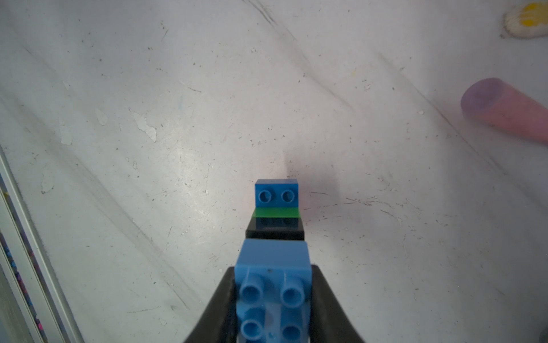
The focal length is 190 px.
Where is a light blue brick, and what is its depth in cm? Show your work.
Pixel: (273, 269)
Opposite edges: (237, 290), (310, 290)
Span in the image = 310 - 237 = 73 px
True span ≈ 2.9 cm
Depth = focal length · true span / span in the image = 190 · 2.9 / 73 = 7.5 cm
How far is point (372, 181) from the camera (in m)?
0.190
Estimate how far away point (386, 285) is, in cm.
20.2
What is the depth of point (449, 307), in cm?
20.0
